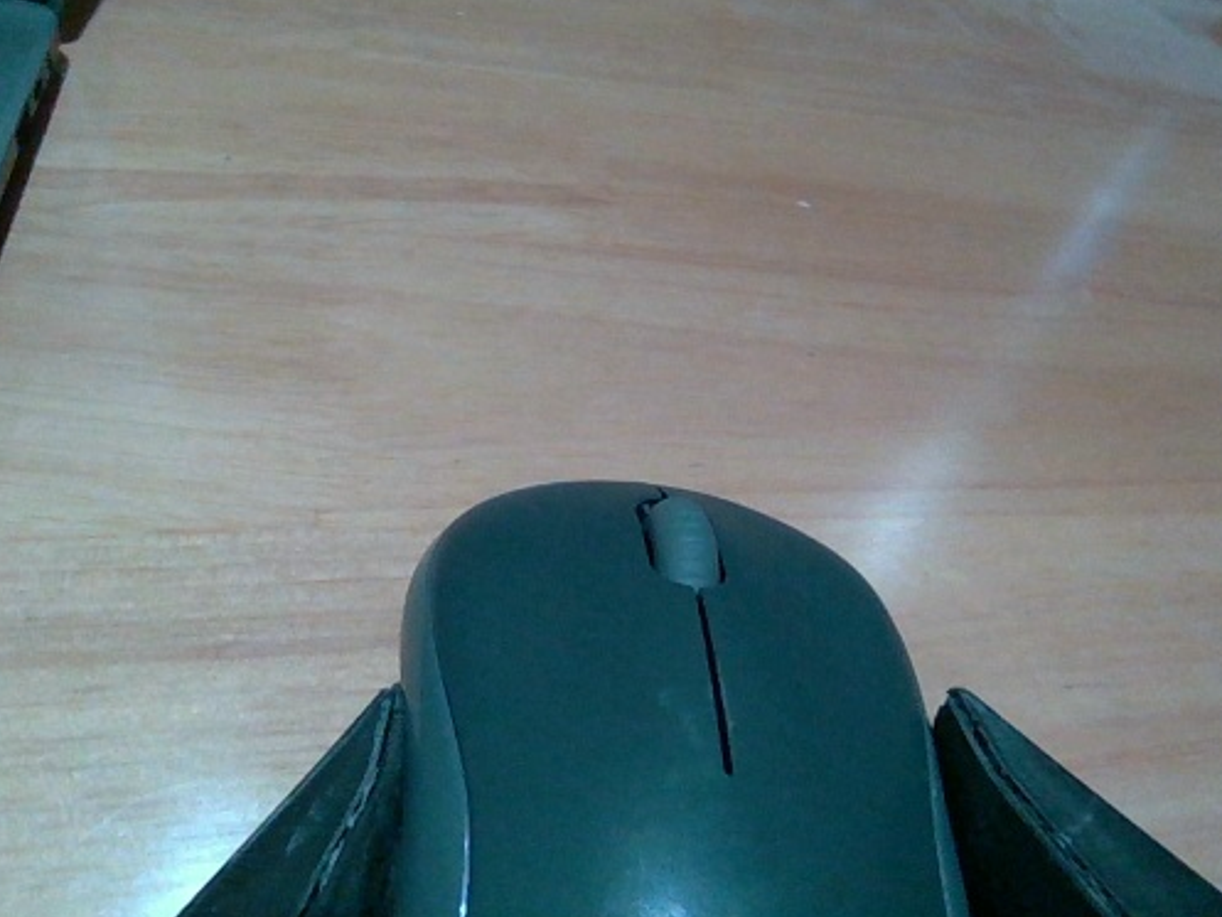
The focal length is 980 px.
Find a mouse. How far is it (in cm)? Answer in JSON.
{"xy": [674, 856], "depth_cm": 7.9}
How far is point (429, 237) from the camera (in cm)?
20.2
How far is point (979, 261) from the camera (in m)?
0.25
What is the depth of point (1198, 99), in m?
0.38
